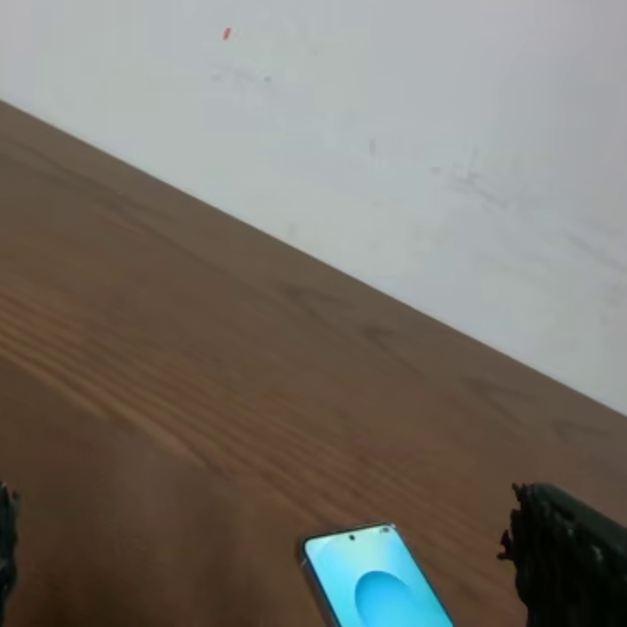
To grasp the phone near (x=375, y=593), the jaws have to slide right.
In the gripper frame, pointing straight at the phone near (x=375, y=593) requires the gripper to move down.
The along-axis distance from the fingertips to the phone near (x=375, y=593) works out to 12.5 centimeters.
